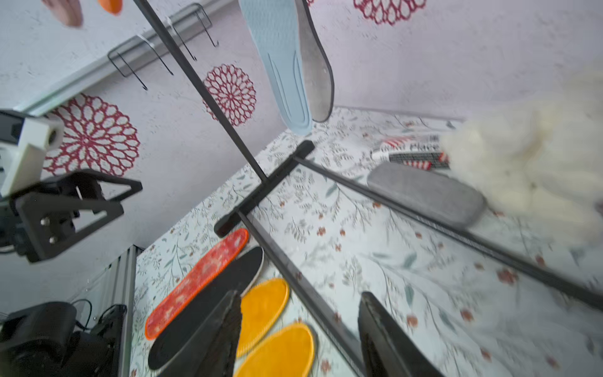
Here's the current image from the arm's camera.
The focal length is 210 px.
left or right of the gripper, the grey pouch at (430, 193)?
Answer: Right.
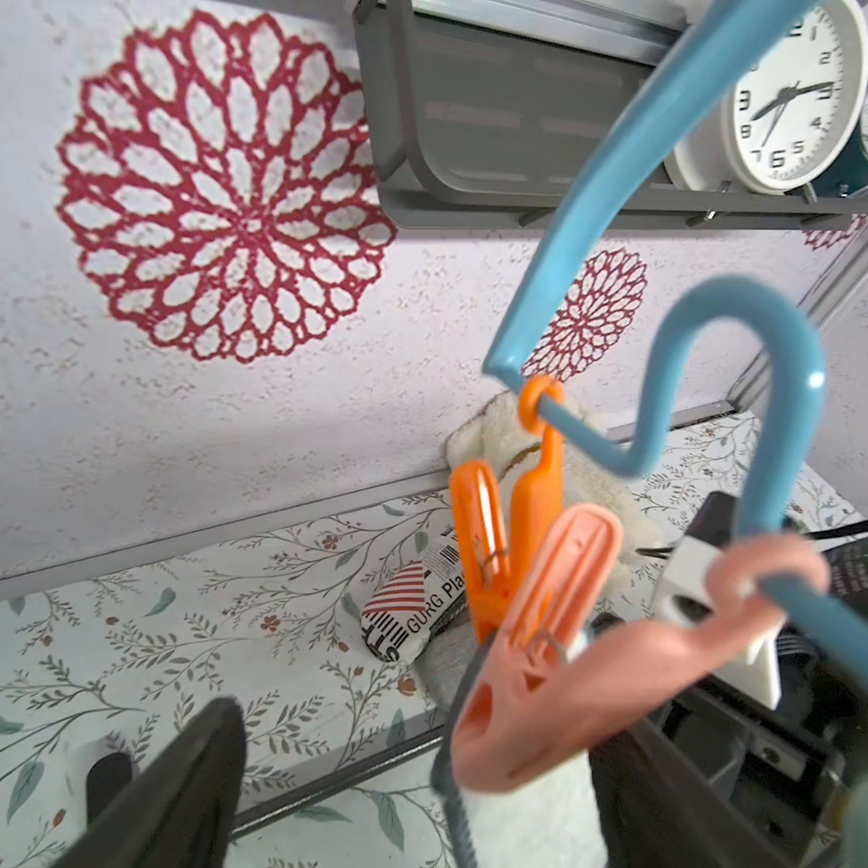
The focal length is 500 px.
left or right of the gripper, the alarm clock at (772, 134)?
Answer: Right.
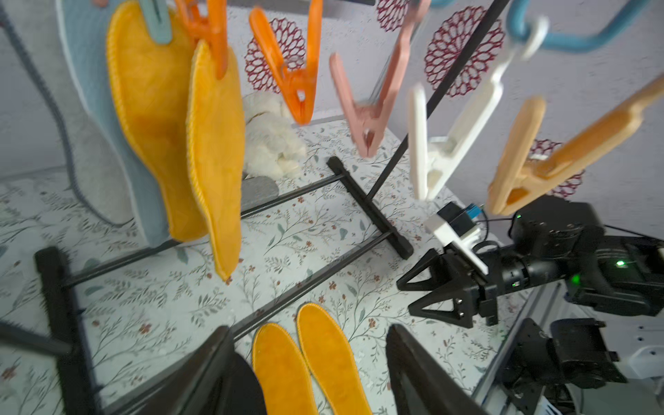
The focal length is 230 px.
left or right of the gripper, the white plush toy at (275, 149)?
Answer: Left.
